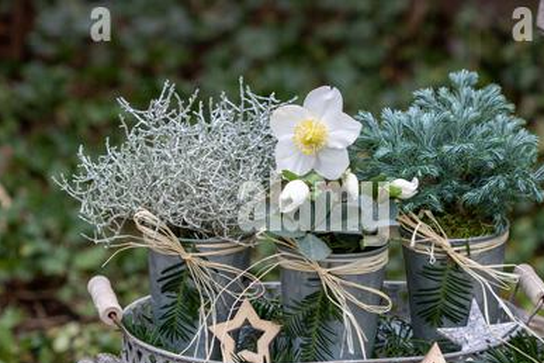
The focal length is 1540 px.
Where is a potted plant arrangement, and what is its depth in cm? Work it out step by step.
Position in the image: (183, 203)
Endpoints: (175, 90), (177, 349)
Span in the image = sqrt((177 - 175)**2 + (349 - 90)**2) = 259 px
Actual span ~ 23.1 cm
Depth = focal length * actual span / span in the image = 1540 * 23.1 / 259 = 137.4 cm
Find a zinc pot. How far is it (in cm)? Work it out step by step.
Position in the image: (170, 297)
Endpoints: (170, 349), (217, 238)
Span in the image = sqrt((217 - 170)**2 + (349 - 238)**2) = 121 px
Actual span ~ 10.9 cm
Depth = focal length * actual span / span in the image = 1540 * 10.9 / 121 = 138.7 cm
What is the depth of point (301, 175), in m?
1.32
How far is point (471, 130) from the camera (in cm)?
137.6
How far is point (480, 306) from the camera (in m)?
1.40
